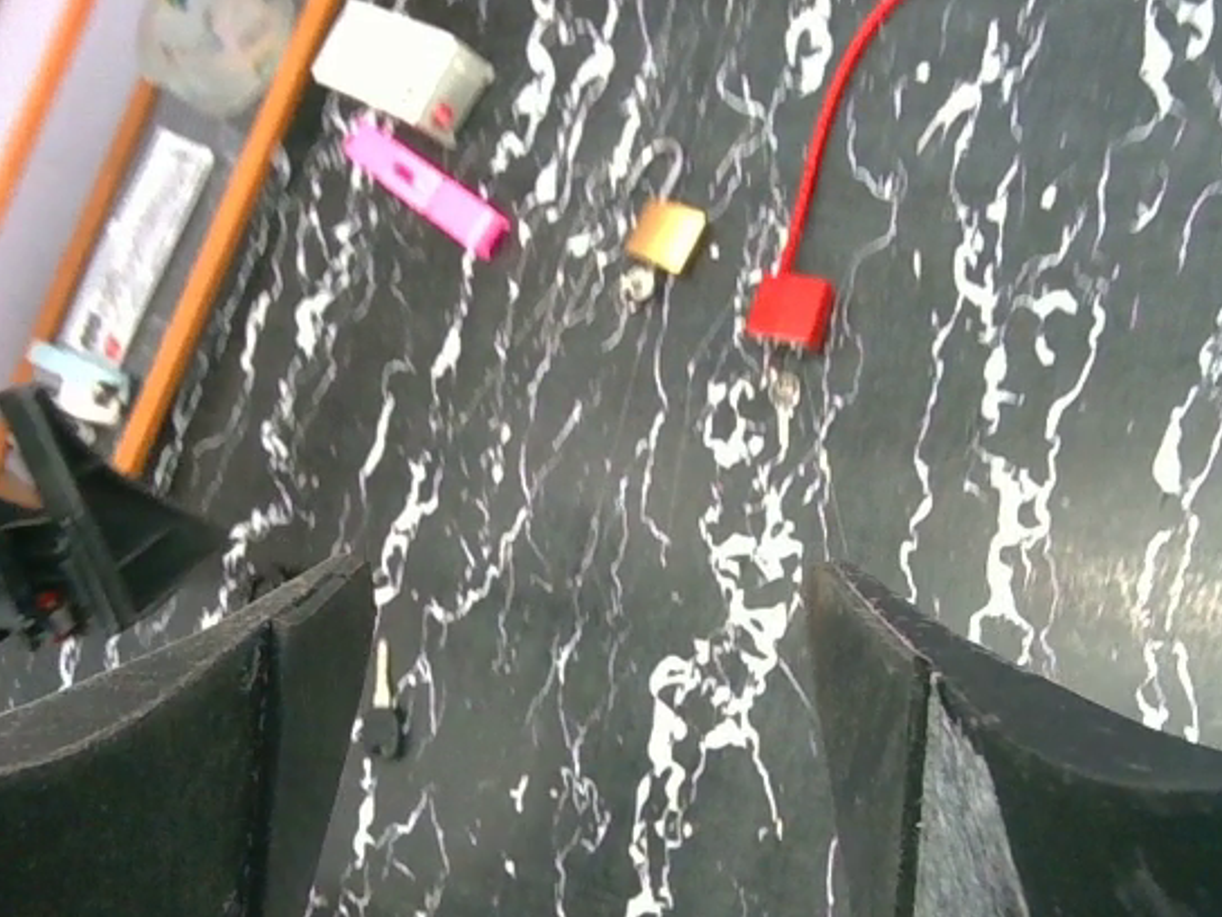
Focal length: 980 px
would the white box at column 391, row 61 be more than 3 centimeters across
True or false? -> True.
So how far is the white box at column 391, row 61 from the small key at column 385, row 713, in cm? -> 38.4
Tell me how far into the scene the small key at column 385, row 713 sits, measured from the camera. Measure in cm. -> 52.1
